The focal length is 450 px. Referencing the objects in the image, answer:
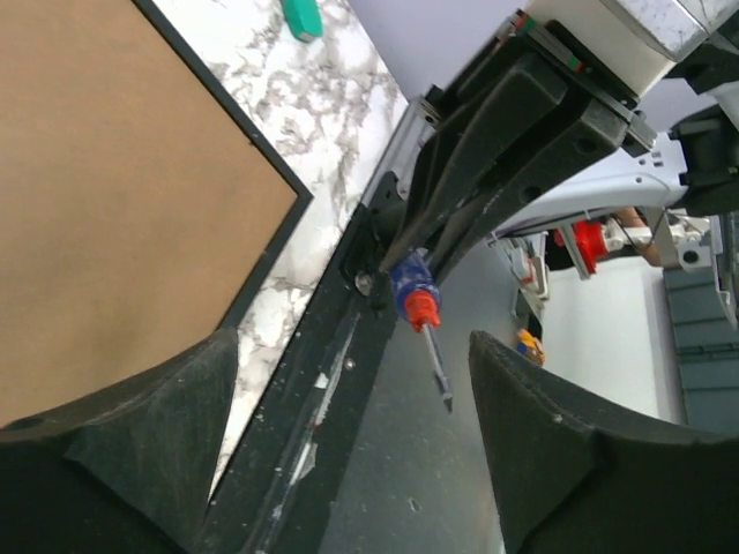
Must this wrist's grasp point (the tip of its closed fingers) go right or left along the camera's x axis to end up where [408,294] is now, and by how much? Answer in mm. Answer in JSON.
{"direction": "right", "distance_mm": 22}

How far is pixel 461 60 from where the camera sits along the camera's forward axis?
0.70m

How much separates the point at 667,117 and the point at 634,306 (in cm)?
219.6

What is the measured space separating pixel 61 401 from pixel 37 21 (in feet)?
0.81

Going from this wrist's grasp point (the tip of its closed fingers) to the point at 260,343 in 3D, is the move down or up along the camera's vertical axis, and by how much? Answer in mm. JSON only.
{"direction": "down", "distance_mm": 35}

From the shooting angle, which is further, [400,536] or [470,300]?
[470,300]

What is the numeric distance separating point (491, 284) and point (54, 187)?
71.3 cm

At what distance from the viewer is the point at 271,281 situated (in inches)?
16.91

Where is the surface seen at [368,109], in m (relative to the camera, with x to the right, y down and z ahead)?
(-0.006, -0.242, 0.630)

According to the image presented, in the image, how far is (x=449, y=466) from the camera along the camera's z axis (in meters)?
0.62

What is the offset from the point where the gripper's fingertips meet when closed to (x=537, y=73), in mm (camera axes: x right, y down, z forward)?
(68, -98, 20)

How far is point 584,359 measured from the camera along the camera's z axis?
8.292 ft

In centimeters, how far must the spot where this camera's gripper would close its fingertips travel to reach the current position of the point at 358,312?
37.2

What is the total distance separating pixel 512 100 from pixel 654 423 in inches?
5.50

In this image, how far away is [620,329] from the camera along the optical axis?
2534mm

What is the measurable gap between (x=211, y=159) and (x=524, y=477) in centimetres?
36.9

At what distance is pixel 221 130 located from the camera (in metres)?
0.40

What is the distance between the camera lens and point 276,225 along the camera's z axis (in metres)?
0.43

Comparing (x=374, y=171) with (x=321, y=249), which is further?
(x=374, y=171)

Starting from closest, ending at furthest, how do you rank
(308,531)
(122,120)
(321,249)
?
1. (122,120)
2. (308,531)
3. (321,249)

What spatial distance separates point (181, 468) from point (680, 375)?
8.495 feet

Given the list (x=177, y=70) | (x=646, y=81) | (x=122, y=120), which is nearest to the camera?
(x=646, y=81)

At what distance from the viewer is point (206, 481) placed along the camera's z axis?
119 millimetres

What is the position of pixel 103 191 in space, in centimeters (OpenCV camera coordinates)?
(-18.6, -6.3, 30.9)

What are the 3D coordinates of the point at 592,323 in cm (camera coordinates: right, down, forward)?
(129.0, 24.2, 264.7)

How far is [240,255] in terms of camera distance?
0.39m
